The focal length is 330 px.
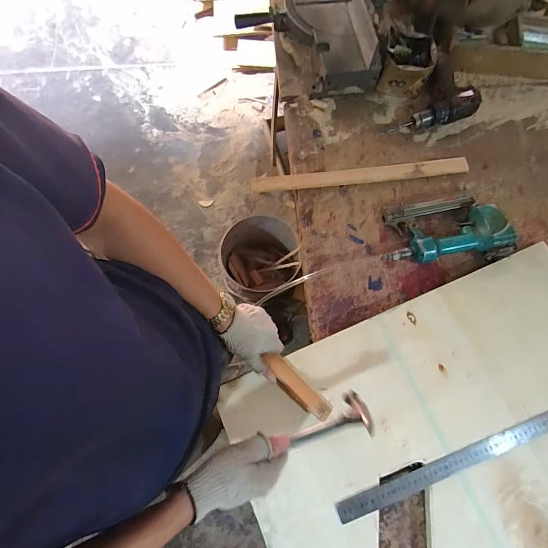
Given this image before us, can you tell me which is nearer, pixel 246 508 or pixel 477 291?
pixel 477 291

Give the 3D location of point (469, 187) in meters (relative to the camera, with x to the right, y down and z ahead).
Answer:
(0.405, -0.179, 0.680)

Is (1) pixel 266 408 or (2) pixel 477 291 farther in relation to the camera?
(2) pixel 477 291

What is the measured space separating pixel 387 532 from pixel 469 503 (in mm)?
140

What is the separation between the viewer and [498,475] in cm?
53.6

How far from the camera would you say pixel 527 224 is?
678 mm

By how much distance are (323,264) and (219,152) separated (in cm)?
106.3

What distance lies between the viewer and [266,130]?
1497mm

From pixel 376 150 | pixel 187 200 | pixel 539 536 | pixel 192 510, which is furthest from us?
pixel 187 200

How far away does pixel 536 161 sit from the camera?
2.329ft

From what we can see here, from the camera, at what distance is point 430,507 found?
0.531 meters

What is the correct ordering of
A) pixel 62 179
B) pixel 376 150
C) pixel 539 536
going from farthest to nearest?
pixel 376 150 > pixel 539 536 > pixel 62 179

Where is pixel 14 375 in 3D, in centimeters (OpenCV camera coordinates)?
(-15.2, 6.0, 19.3)

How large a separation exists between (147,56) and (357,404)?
190.1cm

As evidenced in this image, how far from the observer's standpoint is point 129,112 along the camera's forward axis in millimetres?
1606

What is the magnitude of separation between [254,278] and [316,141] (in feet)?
2.129

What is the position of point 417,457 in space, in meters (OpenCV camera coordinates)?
(0.239, 0.305, 0.545)

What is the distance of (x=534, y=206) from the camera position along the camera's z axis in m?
0.685

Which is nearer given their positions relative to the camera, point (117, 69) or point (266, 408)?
point (266, 408)

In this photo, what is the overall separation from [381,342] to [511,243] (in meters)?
0.306

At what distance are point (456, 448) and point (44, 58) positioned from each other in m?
2.324

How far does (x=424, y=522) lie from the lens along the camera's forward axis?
0.540 meters

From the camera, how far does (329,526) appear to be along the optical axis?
517 millimetres
